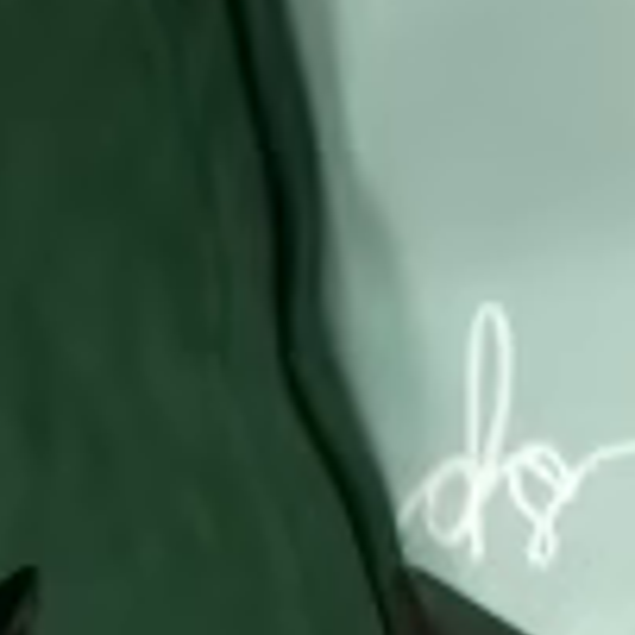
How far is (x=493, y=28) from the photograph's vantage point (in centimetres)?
22.8

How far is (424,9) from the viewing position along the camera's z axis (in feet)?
0.766

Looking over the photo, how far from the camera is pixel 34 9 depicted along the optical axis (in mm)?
277

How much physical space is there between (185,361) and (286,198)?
0.043 metres

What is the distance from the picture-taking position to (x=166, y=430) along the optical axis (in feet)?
0.950

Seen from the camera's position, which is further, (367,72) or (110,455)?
(110,455)

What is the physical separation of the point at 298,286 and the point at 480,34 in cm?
5.8

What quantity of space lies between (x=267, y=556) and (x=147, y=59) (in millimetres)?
99

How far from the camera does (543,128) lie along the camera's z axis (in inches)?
8.97

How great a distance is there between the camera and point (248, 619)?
0.956ft

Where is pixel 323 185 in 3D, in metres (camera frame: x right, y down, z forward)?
(0.001, -0.023, 0.253)

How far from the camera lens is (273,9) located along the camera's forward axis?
0.248 metres

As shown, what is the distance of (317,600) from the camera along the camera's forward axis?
281mm

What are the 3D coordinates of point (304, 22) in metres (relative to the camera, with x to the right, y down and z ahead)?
(-0.002, -0.050, 0.246)

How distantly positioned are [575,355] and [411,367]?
1.21 inches

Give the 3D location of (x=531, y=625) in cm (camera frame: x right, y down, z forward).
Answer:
(3.7, 5.3, 25.3)

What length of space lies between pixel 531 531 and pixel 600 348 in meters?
0.036

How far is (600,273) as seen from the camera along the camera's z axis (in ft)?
0.750
